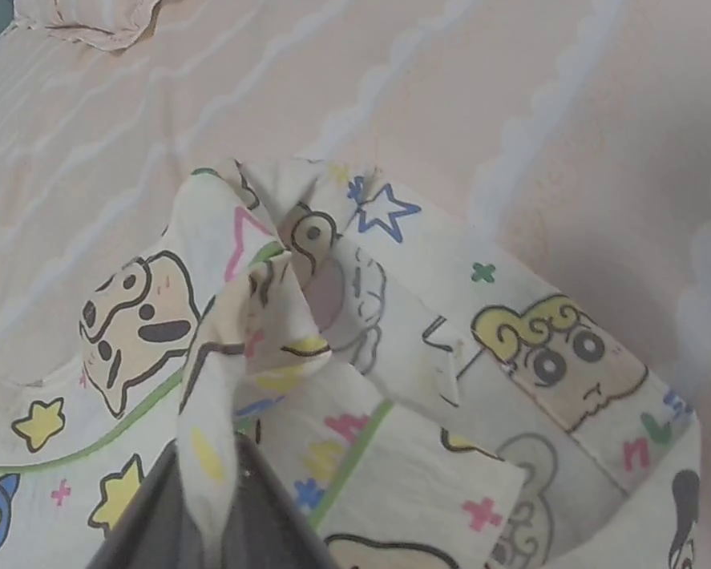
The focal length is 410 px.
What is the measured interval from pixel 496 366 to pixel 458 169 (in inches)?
2.88

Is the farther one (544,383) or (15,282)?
(15,282)

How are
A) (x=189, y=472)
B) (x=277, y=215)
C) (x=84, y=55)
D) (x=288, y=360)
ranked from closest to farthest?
(x=189, y=472) → (x=288, y=360) → (x=277, y=215) → (x=84, y=55)

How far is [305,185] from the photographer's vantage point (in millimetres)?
138

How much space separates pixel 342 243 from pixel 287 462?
0.254 feet

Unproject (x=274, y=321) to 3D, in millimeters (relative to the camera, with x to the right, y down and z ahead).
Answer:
(-20, 10, 106)

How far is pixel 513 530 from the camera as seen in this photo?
0.340 ft

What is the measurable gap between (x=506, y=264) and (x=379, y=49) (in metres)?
0.135

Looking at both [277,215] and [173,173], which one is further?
[173,173]

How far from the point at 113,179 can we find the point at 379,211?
0.153m

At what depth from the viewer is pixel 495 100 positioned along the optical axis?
0.169 m

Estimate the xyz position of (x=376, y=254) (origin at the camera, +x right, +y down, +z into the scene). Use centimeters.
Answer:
(0.7, -1.0, 14.7)

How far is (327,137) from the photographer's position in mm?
179

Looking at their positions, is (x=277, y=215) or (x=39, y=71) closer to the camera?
(x=277, y=215)

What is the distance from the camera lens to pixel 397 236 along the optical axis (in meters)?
0.149

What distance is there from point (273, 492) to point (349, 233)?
0.321 feet

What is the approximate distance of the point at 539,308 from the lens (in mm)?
129

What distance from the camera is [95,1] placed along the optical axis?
0.304 meters

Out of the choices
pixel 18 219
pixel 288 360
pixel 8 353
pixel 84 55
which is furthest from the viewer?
pixel 84 55

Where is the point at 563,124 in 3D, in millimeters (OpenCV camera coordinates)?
(84, -57, 156)

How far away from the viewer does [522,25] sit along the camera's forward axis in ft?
0.617

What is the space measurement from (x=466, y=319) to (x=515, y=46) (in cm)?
13.6

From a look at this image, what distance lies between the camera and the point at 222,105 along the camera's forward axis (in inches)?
8.19
